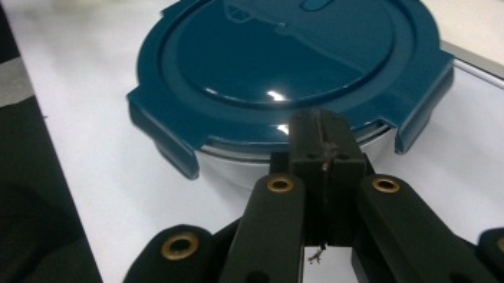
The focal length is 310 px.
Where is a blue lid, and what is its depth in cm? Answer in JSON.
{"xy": [289, 39], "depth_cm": 15.3}
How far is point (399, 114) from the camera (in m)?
0.102
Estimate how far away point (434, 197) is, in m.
0.161
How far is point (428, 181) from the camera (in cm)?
16.7
